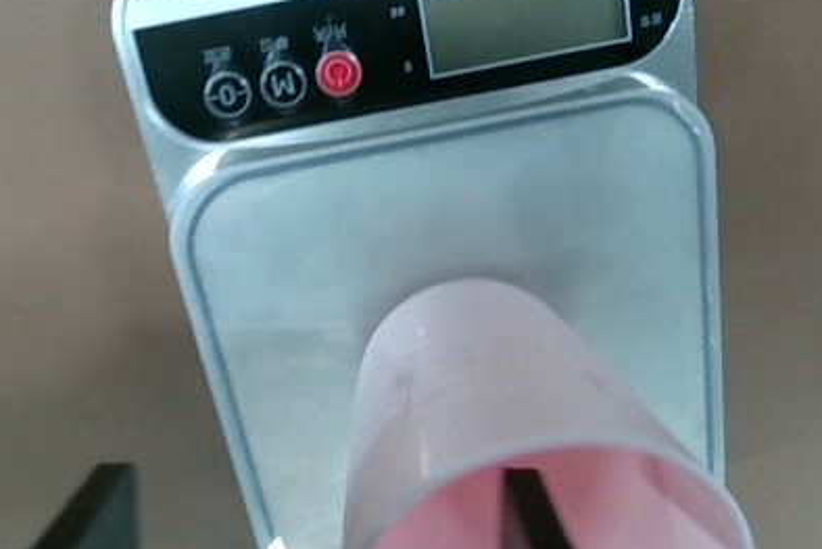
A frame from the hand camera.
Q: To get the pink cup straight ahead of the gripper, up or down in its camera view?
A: Up.
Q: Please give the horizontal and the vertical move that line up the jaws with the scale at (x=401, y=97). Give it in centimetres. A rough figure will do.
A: 2 cm to the right, 8 cm up.
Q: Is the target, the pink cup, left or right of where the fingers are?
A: Right.
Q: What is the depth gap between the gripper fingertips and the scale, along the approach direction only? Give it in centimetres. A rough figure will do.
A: Approximately 6 cm.
